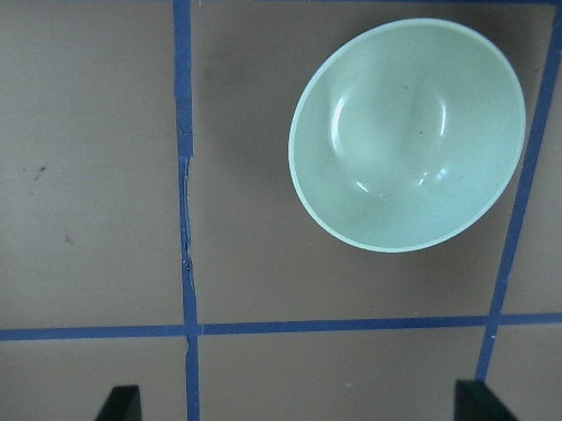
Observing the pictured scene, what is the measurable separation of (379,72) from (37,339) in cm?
31.3

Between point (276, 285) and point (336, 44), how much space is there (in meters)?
0.176

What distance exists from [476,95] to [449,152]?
0.043m

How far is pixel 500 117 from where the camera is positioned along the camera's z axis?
30.6 centimetres

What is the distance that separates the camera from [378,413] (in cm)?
44.8

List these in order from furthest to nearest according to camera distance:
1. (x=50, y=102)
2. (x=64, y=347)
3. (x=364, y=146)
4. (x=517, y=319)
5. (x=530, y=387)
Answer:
(x=530, y=387)
(x=517, y=319)
(x=64, y=347)
(x=364, y=146)
(x=50, y=102)

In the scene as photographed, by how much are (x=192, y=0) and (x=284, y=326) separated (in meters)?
0.243

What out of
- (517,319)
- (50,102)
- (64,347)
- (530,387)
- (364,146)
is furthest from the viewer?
(530,387)

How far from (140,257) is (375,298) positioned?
180 mm

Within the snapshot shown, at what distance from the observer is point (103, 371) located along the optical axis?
400 mm

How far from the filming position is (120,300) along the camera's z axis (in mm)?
377

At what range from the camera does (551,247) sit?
40.0 cm

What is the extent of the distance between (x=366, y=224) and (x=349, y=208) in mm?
15

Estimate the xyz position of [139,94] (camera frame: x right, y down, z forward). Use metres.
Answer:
(-0.089, -0.073, 0.321)

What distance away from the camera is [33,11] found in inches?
11.60

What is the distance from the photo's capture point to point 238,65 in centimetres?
32.1

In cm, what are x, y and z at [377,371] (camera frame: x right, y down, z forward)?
(7.9, 13.3, 42.9)

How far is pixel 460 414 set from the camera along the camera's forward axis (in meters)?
0.144

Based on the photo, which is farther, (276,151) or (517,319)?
(517,319)

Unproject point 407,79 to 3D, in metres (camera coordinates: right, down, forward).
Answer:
(0.080, -0.083, 0.331)

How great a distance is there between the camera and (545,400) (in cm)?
46.3

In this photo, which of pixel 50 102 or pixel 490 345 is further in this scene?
pixel 490 345

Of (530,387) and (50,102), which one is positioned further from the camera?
(530,387)
